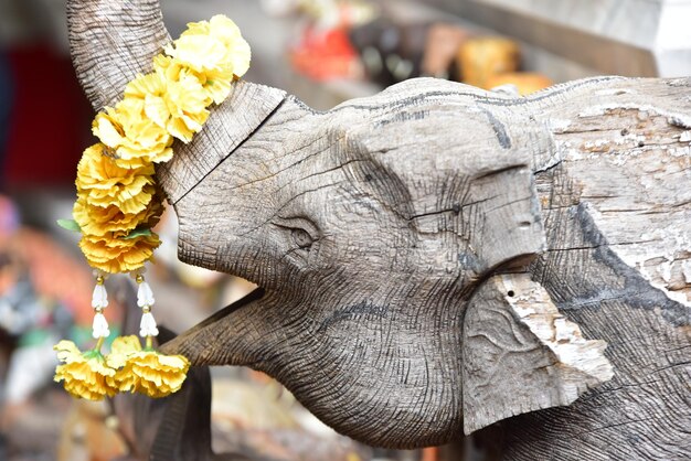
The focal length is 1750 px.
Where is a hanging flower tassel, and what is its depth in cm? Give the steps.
Pixel: (138, 197)
Edges: (92, 399), (188, 25)
Size in pixels = √((188 − 92)² + (399 − 25)²) = 386 px
True size ≈ 28.1 cm
Distance = focal length × true size ÷ size in pixels = 1750 × 28.1 ÷ 386 = 127.4 cm
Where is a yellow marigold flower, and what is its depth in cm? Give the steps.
Pixel: (211, 54)
Edges: (177, 40), (246, 70)
Size in pixels = √((246 − 177)² + (70 − 40)²) = 75 px
True size ≈ 5.5 cm
Distance = focal length × true size ÷ size in pixels = 1750 × 5.5 ÷ 75 = 128.3 cm
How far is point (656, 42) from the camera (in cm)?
166.4
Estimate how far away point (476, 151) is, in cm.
119.4
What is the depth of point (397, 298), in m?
1.233
